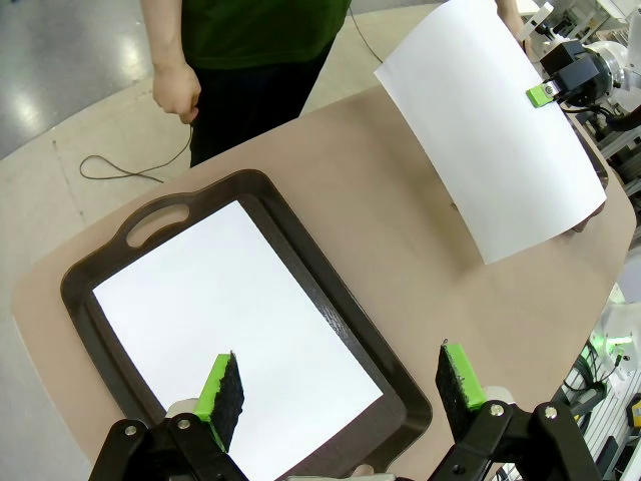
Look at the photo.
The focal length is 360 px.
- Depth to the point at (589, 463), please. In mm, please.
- Approx. 64 mm
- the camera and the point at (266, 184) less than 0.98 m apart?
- Yes
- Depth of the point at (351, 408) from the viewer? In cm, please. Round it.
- Approx. 40 cm
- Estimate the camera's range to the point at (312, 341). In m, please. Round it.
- Approx. 0.41 m
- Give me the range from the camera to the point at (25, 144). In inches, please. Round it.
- Approx. 48 in
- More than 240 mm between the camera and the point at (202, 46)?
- Yes
